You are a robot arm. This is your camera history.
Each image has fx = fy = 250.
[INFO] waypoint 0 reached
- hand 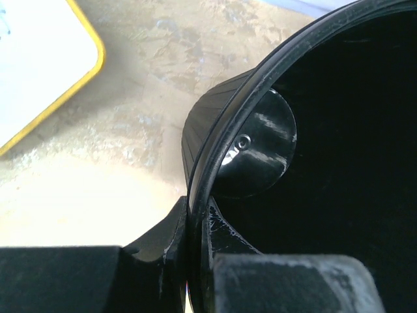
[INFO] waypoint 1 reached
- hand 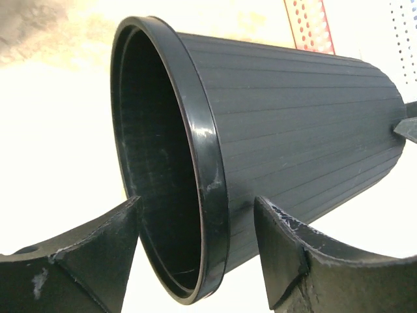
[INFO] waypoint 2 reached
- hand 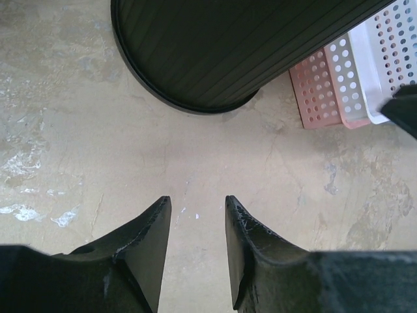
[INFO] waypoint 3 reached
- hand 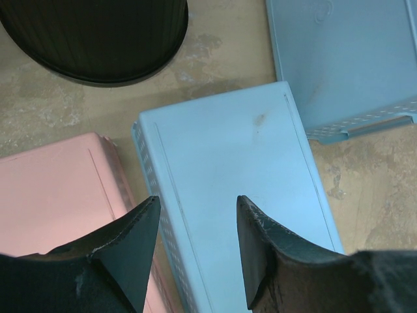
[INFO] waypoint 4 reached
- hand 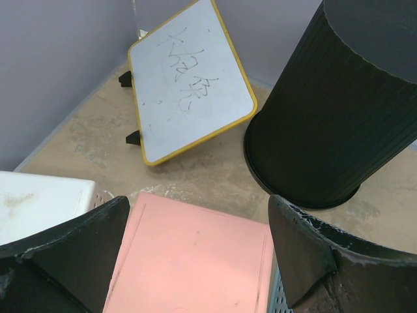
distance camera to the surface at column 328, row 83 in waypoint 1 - 0.19 m
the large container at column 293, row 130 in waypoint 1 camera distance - 0.15 m
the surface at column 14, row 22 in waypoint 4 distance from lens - 0.36 m
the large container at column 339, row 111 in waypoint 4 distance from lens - 0.28 m
